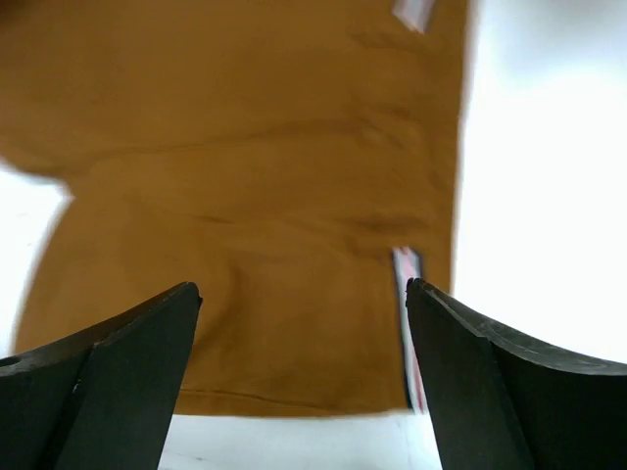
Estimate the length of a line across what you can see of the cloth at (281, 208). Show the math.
Real size ≈ 30.6 cm
Endpoints: (69, 208), (452, 208)
Size in the image = 452 − 69 = 383 px
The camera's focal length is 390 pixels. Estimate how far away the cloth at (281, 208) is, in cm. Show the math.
Distance = focal length × real size ÷ size in the image = 390 × 30.6 ÷ 383 = 31.2 cm
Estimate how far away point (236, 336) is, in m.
0.30
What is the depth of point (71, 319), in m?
0.31
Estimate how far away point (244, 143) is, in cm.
29.4
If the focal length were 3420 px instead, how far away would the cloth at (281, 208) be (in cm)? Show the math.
Distance = focal length × real size ÷ size in the image = 3420 × 30.6 ÷ 383 = 273.2 cm
